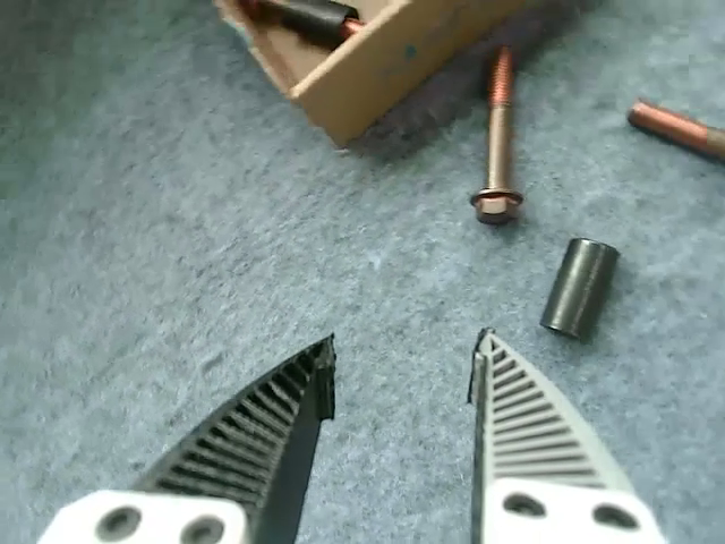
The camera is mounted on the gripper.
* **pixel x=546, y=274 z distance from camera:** 19.8 centimeters
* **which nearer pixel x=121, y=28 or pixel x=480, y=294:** Pixel x=480, y=294
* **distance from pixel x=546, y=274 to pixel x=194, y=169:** 18.0 centimeters
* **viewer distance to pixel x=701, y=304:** 17.9 centimeters
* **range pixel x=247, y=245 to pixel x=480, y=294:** 11.3 centimeters
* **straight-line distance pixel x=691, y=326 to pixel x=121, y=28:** 32.4 centimeters
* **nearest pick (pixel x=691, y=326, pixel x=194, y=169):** Pixel x=691, y=326
